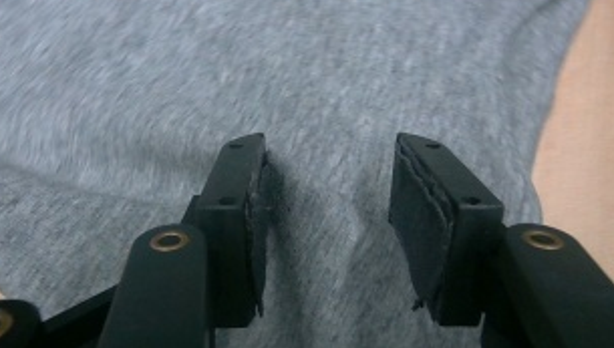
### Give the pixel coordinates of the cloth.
(276, 41)

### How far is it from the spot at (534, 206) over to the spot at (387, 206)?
Around 37 mm, point to point.

